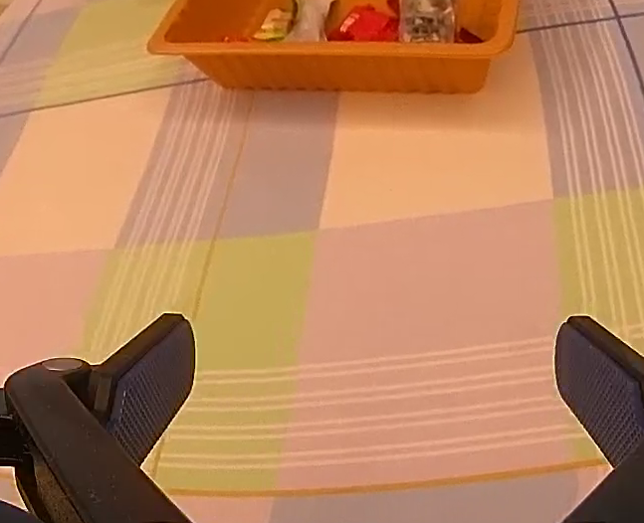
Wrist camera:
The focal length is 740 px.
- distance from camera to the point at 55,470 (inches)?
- 2.9 inches.
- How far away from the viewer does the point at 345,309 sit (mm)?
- 427 millimeters.
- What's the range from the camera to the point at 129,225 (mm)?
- 519 millimeters.
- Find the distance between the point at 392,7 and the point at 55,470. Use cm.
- 55.0 centimeters.
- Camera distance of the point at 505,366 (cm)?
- 37.8 centimeters.
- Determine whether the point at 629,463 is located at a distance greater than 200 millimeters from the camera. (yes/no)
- No.
